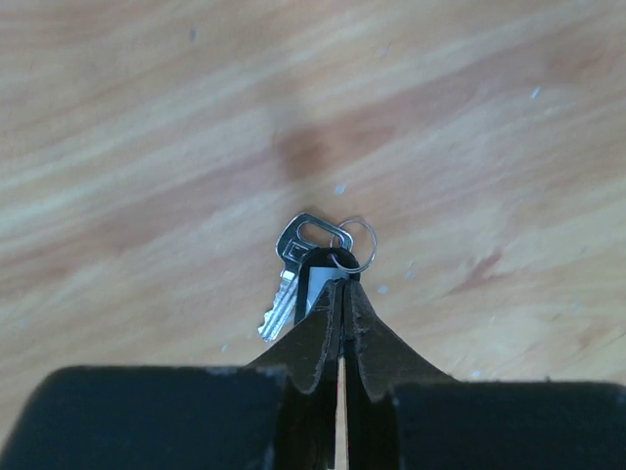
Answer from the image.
Prompt: Kindly provide the distance between pixel (114, 330) and pixel (73, 278). Measure in cm.
Response: 2.4

Prompt: Could you figure out which of pixel (497, 86) and pixel (570, 296) is farther away?
Response: pixel (570, 296)

Prompt: Of pixel (145, 60) and pixel (114, 330), which lies nearer to the camera?
Response: pixel (145, 60)

Prompt: Give me the range from the camera to pixel (166, 30). Measure in cm.
Response: 12.9

